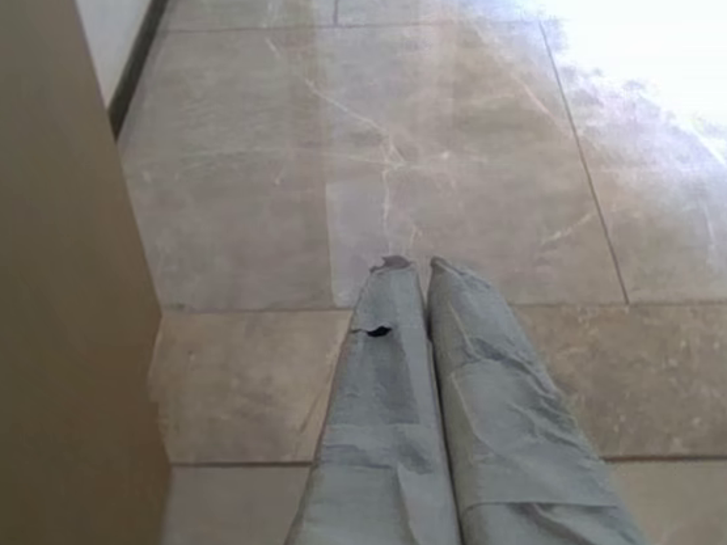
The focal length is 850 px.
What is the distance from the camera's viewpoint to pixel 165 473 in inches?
35.50

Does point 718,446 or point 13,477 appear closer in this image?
point 13,477

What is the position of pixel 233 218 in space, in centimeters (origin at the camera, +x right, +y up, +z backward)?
(-19.3, 7.8, -127.7)

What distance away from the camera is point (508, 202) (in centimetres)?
128.7

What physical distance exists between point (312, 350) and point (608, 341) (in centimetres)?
36.8

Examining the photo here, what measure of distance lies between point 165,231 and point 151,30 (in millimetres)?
647

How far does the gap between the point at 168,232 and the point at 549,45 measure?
33.01 inches

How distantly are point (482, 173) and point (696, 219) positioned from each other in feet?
1.049

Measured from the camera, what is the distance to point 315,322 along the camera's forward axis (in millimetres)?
1106

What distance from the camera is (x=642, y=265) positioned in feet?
3.857

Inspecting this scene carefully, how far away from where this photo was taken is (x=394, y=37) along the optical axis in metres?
1.704

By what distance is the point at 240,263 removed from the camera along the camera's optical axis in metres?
1.198

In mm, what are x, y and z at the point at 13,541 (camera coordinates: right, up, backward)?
(-221, -170, -526)

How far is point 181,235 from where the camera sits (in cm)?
125.3

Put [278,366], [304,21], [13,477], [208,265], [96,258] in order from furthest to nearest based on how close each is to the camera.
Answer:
[304,21] → [208,265] → [278,366] → [96,258] → [13,477]

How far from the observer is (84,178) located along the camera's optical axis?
694 mm

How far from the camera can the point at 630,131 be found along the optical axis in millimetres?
1428

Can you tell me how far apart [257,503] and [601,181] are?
0.742m

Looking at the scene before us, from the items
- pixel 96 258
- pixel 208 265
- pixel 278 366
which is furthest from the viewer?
pixel 208 265

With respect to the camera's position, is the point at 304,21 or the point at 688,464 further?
the point at 304,21

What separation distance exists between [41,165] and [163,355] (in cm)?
49.4

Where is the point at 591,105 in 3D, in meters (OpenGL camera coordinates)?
(0.386, 0.281, -1.489)

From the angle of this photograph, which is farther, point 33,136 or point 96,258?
point 96,258
